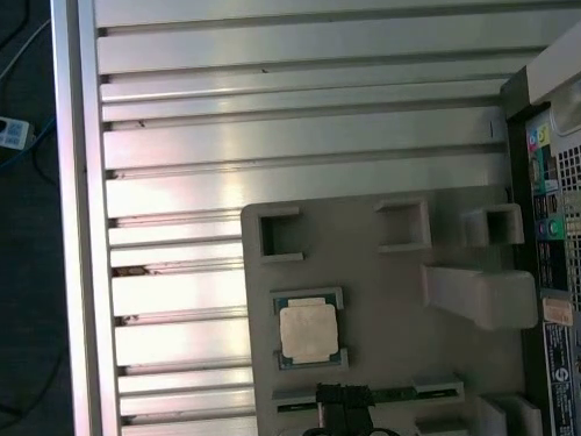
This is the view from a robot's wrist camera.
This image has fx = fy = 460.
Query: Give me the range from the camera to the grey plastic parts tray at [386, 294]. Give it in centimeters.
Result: 35.8 centimeters.
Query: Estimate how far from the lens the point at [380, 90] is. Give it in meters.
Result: 0.375 meters.
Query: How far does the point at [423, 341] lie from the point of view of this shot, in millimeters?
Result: 355 millimeters.
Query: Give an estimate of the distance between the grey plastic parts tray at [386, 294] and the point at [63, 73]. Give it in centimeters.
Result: 31.4 centimeters.
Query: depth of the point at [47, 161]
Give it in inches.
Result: 46.7 inches.
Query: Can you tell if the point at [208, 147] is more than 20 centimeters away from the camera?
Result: Yep.
